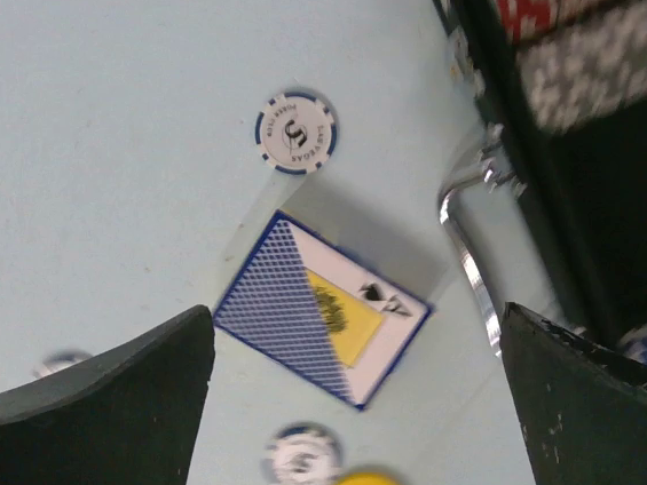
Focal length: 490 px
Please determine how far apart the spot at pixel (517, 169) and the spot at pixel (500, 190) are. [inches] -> about 1.3 in
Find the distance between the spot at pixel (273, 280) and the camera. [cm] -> about 23.5 cm
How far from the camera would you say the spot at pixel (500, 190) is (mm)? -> about 247 mm
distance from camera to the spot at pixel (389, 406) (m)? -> about 0.265 m
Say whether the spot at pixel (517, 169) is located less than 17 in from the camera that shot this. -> yes
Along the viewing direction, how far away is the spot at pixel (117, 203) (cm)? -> about 25.2 cm
